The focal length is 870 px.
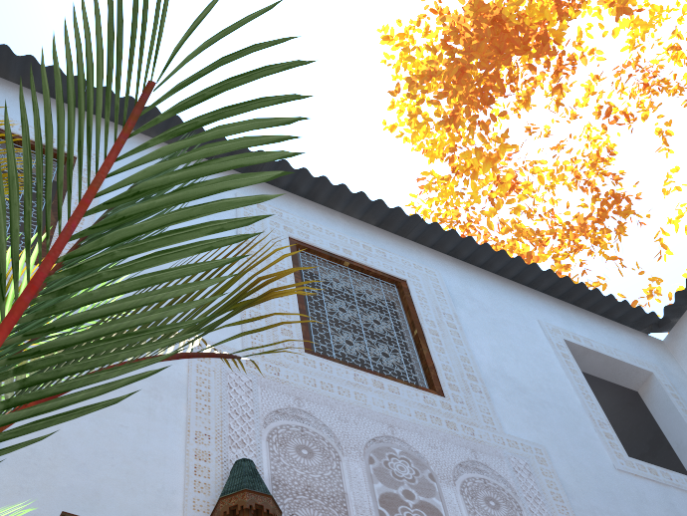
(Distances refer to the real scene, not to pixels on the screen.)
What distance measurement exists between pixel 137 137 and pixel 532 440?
2376 millimetres

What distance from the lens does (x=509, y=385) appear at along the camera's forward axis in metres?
3.97

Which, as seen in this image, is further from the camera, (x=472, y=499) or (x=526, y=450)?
(x=526, y=450)

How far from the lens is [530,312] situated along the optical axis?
4853 millimetres

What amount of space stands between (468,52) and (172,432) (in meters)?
6.75

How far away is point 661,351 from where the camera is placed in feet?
17.4

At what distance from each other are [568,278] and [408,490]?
2.59m

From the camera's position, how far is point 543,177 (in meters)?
9.22

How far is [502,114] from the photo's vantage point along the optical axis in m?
9.40

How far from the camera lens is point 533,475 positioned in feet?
11.0

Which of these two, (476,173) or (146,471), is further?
(476,173)

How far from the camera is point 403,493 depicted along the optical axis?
2.89m

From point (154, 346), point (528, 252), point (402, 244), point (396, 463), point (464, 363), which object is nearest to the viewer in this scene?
point (154, 346)

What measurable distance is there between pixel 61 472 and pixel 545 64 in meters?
8.27

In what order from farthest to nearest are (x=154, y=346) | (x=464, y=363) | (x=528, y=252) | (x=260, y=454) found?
1. (x=528, y=252)
2. (x=464, y=363)
3. (x=260, y=454)
4. (x=154, y=346)

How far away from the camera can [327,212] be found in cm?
472

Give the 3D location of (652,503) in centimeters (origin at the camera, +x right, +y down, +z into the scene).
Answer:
(134, 105, 362)

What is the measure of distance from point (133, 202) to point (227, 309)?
0.66 feet

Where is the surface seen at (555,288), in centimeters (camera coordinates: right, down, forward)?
(127, 18, 525)

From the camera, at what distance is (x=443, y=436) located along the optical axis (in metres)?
3.31

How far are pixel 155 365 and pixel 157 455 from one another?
45 centimetres

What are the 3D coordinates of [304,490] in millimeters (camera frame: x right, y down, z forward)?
(-126, 725, 2674)

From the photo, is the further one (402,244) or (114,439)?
(402,244)
